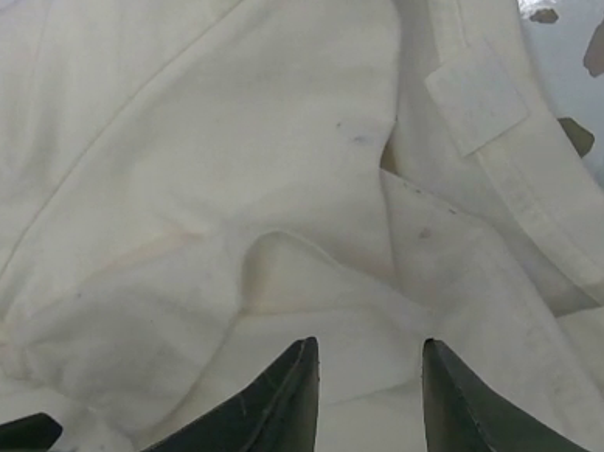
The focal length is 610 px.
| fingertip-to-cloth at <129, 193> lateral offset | 9.8 centimeters left |
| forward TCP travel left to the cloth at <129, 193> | 10.2 centimeters |
